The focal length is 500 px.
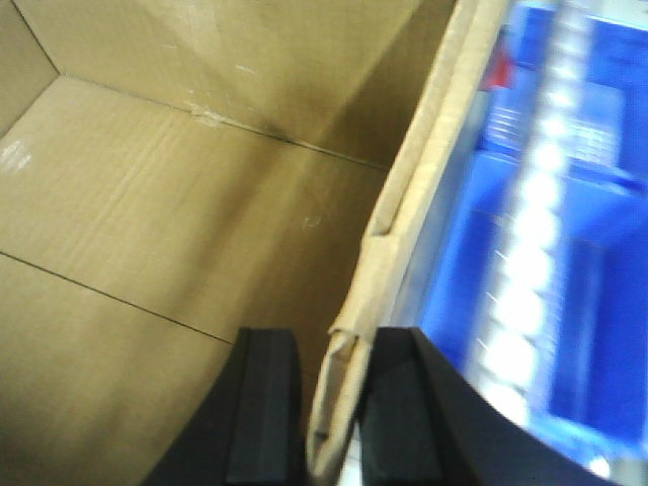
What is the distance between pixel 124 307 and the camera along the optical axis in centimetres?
30.9

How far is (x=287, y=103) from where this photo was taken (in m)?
0.332

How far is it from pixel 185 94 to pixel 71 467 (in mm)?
243

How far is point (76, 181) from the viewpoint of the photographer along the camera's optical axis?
354mm

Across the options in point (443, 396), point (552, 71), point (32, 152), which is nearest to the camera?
point (443, 396)

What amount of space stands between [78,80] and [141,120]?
70mm

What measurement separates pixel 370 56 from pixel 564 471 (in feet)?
0.793

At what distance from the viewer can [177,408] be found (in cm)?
28.1

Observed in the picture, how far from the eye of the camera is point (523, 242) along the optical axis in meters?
0.403

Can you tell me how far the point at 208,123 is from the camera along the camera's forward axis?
1.227 ft

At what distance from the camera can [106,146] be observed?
368 mm

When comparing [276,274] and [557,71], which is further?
[557,71]

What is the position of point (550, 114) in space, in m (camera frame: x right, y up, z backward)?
(0.214, 0.107, -0.483)

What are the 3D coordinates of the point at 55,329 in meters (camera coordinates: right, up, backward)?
(-0.160, -0.061, -0.304)

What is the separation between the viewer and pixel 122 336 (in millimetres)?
300

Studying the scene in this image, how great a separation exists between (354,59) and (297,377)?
217 millimetres

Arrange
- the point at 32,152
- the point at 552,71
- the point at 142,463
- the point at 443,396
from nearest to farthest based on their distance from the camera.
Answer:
1. the point at 443,396
2. the point at 142,463
3. the point at 32,152
4. the point at 552,71

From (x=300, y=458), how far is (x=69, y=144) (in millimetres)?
350

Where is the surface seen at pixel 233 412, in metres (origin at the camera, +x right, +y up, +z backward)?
(-0.015, -0.031, -0.085)

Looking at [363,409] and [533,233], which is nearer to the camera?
[363,409]

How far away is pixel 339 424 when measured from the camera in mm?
98

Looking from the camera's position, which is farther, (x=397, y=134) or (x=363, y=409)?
(x=397, y=134)

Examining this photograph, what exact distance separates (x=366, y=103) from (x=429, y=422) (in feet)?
0.801
